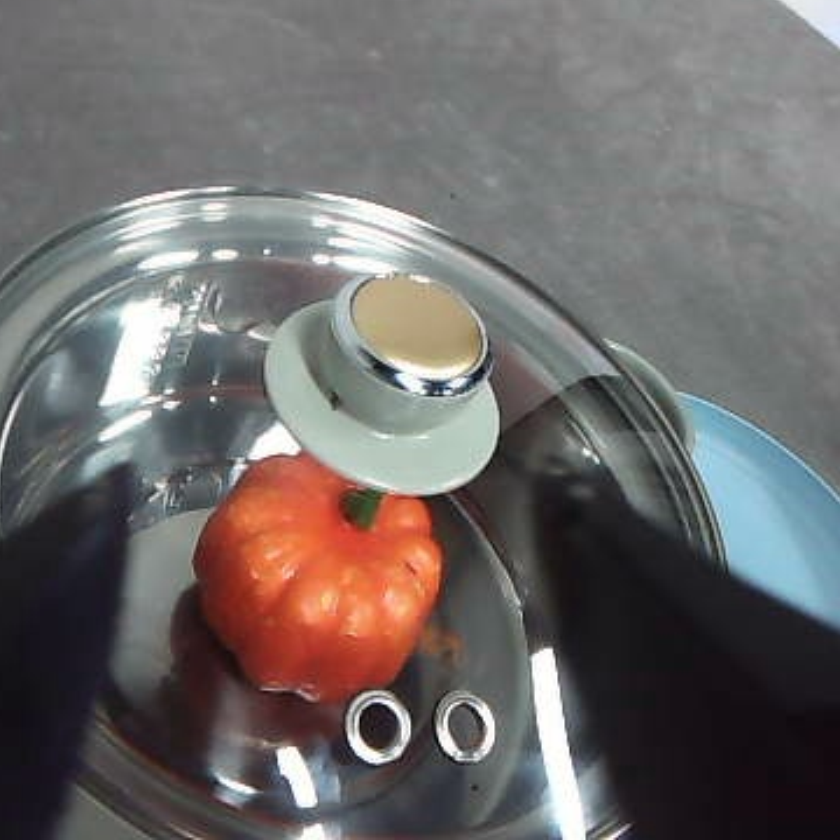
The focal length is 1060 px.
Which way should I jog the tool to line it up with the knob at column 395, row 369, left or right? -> Hmm, right.
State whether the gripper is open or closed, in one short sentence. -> The gripper is open, with its two dark fingers spread apart.
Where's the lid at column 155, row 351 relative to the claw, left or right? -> Confirmed: left.
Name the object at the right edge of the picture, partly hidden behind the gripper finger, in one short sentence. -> It is a light blue object with a curved rim, possibly a plate.
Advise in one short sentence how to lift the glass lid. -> Grasp it firmly by the knob on top and lift it straight up, keeping it level.
